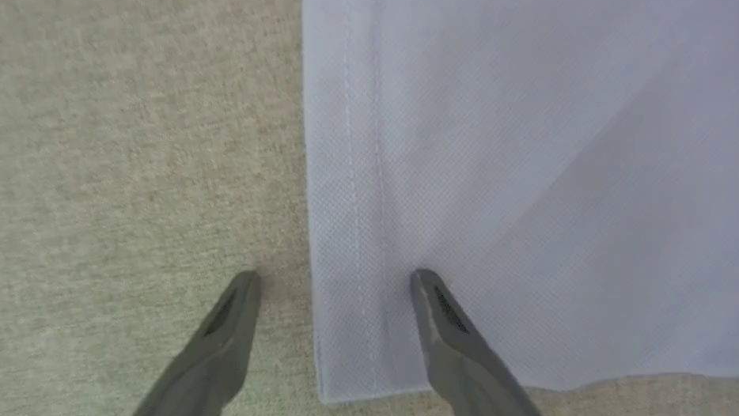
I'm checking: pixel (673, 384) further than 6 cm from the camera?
Yep.
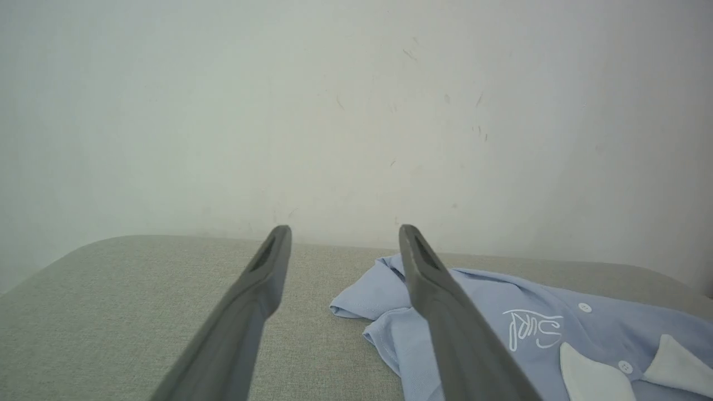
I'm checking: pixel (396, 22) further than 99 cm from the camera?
Nope.
